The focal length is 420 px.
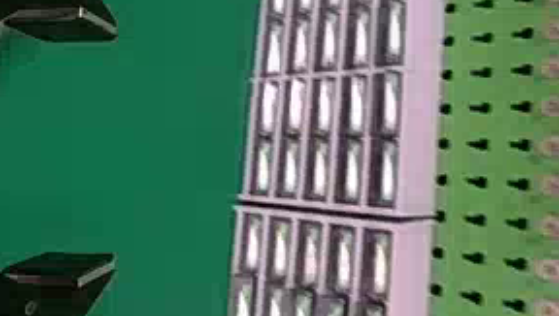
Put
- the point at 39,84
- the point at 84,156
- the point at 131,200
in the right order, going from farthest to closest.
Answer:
the point at 131,200 > the point at 84,156 > the point at 39,84

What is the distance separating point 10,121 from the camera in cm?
34.7

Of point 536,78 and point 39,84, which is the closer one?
point 39,84

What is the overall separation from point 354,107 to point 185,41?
21.1cm

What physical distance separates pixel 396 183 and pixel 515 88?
230 millimetres

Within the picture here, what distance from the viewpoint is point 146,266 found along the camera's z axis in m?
0.456

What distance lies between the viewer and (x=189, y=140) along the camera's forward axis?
49.9cm

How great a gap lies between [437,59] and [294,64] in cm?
20.0

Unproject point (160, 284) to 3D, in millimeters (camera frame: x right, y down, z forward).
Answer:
(-131, 139, 470)

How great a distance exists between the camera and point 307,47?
53.4 centimetres

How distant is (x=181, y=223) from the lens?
1.623 ft

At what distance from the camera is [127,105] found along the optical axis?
1.420 feet

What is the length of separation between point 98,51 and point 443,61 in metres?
0.446

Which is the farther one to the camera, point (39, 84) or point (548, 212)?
point (548, 212)

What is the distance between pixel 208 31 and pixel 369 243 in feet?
1.039

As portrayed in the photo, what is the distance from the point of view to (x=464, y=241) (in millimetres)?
543

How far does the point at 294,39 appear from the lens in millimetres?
550

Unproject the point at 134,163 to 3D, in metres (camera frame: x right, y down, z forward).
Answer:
(-0.150, 0.006, 0.442)

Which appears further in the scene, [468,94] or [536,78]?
[468,94]

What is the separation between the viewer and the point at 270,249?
52.3 centimetres

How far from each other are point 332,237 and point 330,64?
0.680 ft

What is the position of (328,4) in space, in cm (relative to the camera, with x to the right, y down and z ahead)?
(6.2, -19.2, 51.7)

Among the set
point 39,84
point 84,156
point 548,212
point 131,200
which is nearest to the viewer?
point 39,84
